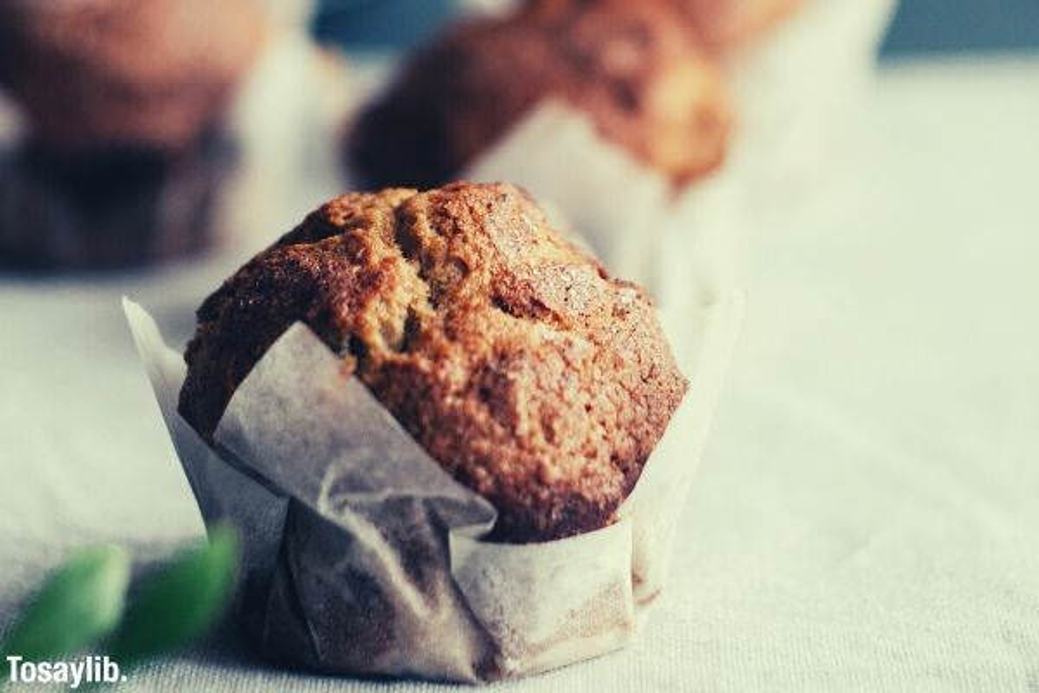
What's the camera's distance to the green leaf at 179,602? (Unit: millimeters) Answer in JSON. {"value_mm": 244}
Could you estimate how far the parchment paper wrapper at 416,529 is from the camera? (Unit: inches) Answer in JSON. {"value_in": 12.2}
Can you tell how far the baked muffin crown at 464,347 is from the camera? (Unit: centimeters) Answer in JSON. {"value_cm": 31.5}
